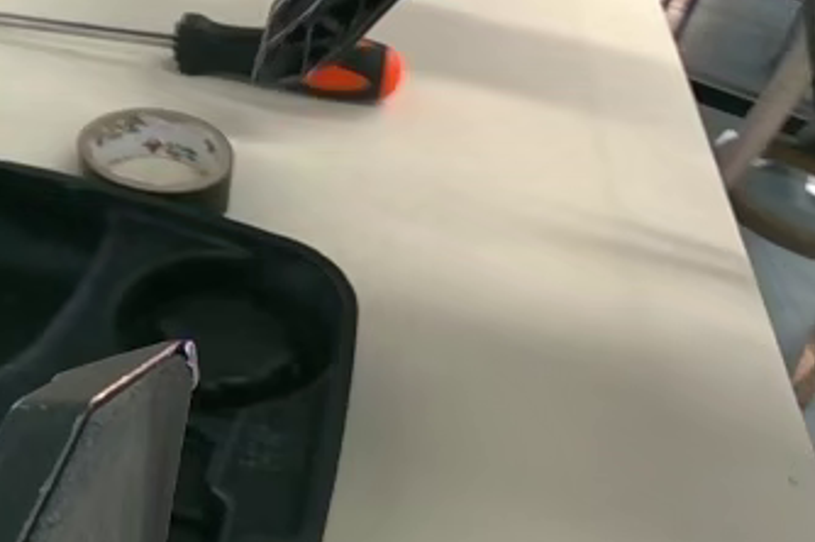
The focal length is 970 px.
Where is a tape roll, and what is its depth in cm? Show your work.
Pixel: (172, 155)
Endpoints: (83, 130), (233, 172)
Span in pixels = √((233 − 83)² + (172 − 130)²) = 156 px
Real span ≈ 5.4 cm
Distance from the camera = focal length × real span / span in pixels = 970 × 5.4 / 156 = 33.6 cm
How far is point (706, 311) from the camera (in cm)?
34.4
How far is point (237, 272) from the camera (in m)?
0.274
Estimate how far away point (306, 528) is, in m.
0.210
